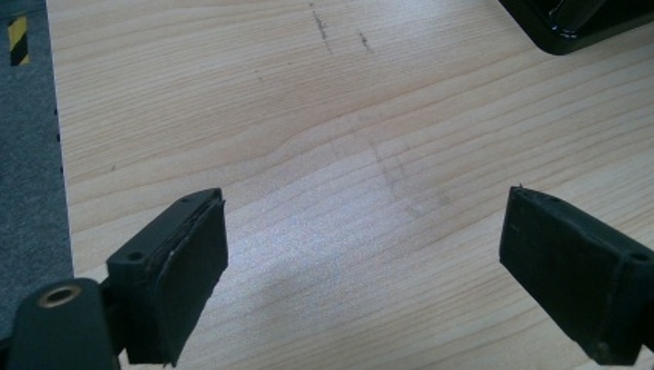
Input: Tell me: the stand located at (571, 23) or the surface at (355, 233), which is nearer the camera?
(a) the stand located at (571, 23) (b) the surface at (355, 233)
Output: (b)
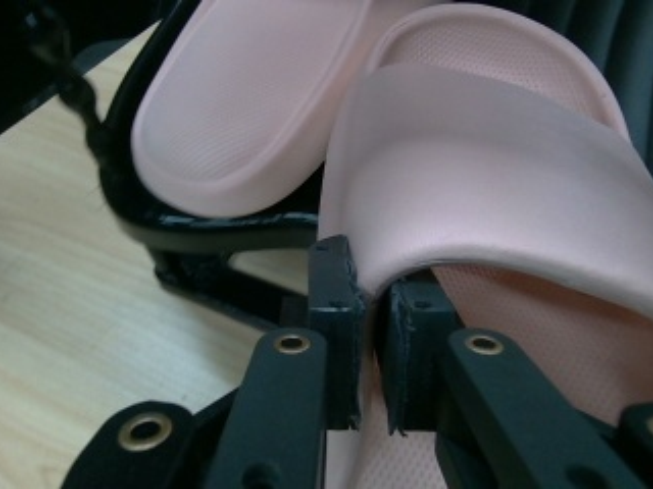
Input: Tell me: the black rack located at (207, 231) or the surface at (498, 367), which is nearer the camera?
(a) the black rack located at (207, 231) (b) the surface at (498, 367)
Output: (b)
